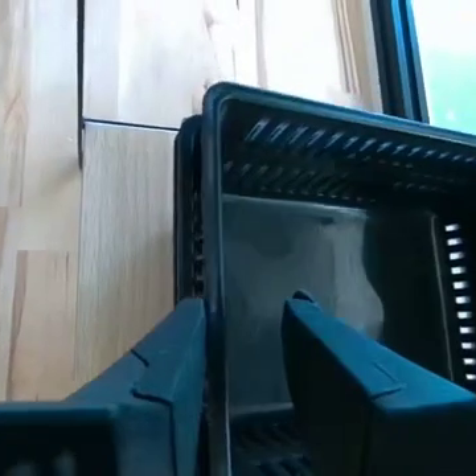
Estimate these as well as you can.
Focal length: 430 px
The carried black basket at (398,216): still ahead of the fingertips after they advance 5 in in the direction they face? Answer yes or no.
No.

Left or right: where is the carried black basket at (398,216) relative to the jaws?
Right, no doubt.

